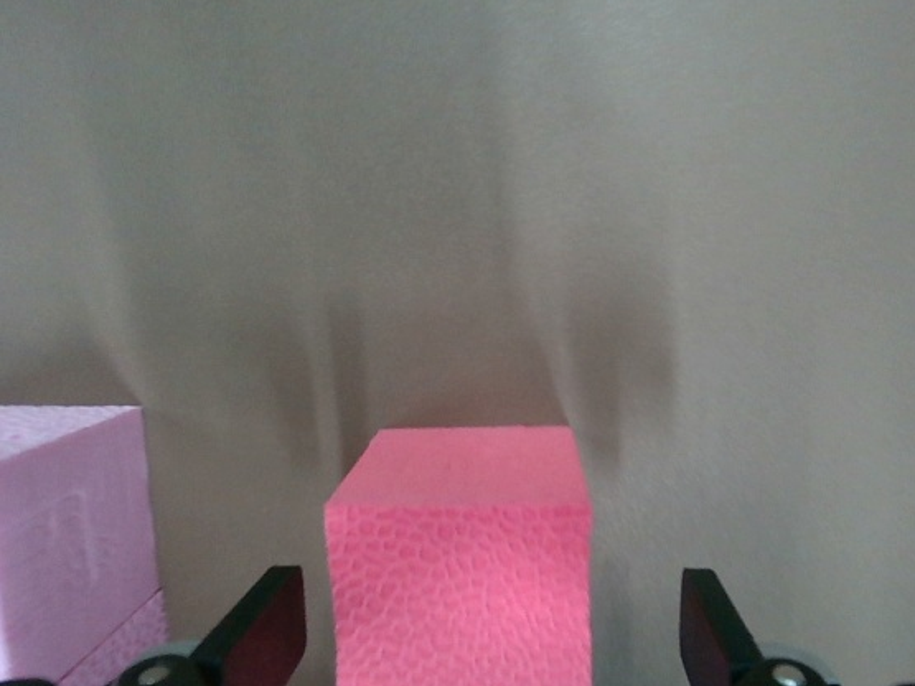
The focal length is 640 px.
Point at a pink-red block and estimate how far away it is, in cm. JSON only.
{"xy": [462, 597], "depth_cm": 14.0}
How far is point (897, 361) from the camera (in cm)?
19.8
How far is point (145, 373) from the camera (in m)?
0.195
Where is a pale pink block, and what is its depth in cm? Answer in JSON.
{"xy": [63, 538], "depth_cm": 16.5}
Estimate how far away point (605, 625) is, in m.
0.211
